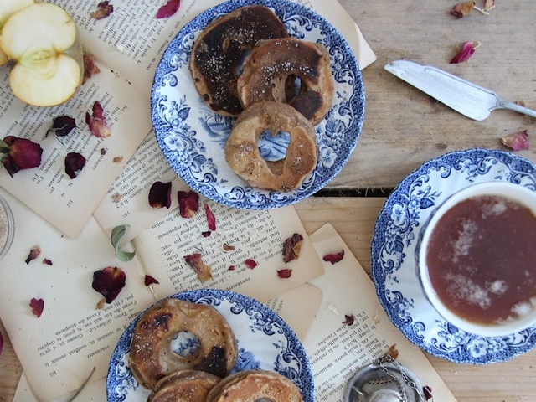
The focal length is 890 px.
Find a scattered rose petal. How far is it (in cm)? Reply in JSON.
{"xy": [97, 121], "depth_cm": 71.0}
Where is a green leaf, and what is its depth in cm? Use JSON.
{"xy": [115, 243], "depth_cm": 70.0}
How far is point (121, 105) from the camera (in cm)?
71.4
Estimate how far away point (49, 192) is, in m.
0.716
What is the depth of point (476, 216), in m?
0.628
